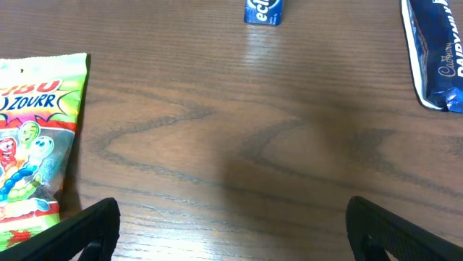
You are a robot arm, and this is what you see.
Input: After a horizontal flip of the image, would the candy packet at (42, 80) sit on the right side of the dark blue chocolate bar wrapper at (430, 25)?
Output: yes
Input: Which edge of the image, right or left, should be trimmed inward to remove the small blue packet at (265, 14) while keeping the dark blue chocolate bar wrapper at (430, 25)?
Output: left
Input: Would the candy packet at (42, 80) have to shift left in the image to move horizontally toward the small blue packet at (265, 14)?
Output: no
